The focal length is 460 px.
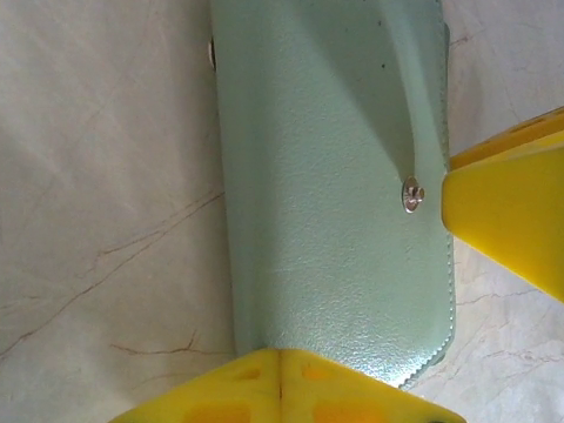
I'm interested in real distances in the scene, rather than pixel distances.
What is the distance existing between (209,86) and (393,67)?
42 mm

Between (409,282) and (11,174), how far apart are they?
89 millimetres

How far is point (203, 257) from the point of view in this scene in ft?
0.308

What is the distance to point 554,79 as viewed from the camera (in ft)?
0.652

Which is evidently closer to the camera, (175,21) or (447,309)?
(175,21)

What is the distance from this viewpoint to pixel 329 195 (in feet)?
0.310

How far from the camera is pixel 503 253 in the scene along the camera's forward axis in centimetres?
10.2

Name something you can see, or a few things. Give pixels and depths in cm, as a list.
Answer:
- sage-green wallet [331,176]: 9.4 cm
- silver snap [414,195]: 11.4 cm

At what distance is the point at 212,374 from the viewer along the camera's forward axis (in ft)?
0.260

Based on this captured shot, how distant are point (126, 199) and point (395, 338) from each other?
0.234 feet

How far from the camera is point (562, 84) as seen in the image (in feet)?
0.675

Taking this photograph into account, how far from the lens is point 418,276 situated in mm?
118

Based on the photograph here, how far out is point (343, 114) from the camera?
0.094 metres

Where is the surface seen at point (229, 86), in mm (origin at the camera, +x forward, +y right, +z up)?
(82, -9, 22)

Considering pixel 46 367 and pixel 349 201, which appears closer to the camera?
pixel 46 367

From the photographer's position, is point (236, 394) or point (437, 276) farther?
point (437, 276)

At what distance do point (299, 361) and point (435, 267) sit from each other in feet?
0.184

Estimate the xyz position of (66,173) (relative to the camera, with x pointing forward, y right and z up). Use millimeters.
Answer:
(76, -36, 6)
